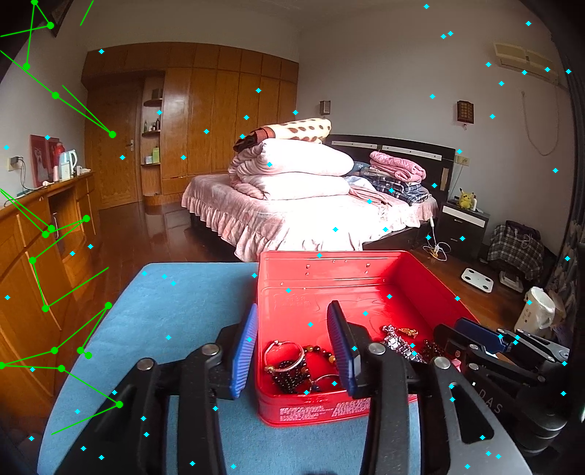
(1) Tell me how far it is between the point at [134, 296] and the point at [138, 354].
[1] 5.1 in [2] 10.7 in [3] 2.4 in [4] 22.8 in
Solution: 1
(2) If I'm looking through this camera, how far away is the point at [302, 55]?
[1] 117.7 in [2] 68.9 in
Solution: 1
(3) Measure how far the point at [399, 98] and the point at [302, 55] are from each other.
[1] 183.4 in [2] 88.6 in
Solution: 2
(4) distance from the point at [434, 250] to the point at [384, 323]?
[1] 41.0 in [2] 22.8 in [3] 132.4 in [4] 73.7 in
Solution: 4
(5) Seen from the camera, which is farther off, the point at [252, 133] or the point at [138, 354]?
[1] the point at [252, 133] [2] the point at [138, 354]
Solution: 1
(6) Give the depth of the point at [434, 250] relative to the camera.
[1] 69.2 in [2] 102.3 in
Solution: 1
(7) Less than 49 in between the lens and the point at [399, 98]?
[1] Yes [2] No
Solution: 2
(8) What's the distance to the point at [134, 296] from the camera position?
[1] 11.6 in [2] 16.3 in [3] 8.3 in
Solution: 1
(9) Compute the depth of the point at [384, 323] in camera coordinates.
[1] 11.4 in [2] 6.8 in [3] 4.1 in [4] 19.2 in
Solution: 1
